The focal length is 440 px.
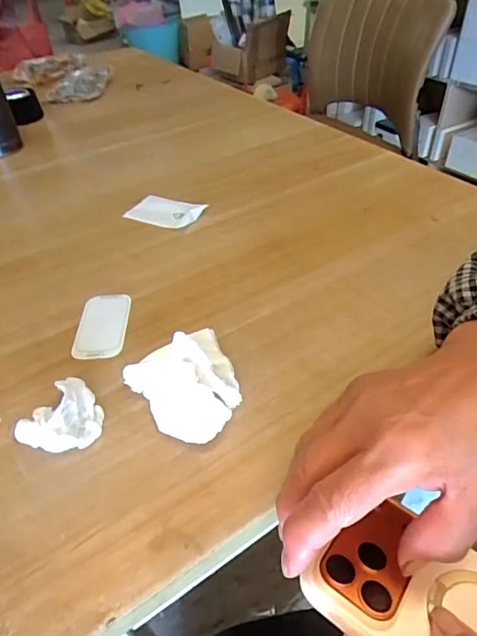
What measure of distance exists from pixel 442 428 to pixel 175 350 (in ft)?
0.62

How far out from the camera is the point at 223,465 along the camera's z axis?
0.28 m

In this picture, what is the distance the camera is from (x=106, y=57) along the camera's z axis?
3.619ft

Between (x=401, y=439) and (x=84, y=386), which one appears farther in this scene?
(x=84, y=386)

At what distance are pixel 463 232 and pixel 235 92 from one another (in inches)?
22.40

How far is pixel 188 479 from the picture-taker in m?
0.28

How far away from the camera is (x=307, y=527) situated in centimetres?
18.6

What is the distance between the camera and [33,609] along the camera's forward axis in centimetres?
22.7

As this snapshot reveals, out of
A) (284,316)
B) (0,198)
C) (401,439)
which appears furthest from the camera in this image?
(0,198)

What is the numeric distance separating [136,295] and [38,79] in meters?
0.89

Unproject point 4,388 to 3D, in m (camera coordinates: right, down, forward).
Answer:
(-0.182, 0.055, 0.341)

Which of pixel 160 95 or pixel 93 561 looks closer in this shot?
pixel 93 561

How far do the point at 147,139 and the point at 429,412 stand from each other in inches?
26.04

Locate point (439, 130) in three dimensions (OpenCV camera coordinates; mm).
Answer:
(654, -612, 1428)

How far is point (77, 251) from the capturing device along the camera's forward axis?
47.4 cm

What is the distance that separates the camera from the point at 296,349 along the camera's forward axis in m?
0.35

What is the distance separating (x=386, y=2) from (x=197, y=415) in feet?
4.08

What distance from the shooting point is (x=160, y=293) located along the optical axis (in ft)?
1.36

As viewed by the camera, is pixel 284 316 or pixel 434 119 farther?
pixel 434 119

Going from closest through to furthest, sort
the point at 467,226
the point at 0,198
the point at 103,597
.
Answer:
the point at 103,597, the point at 467,226, the point at 0,198

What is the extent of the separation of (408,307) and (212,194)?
28.6cm

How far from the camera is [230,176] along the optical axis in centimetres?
59.6

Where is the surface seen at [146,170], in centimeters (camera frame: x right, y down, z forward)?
(-13.0, -20.8, 61.7)
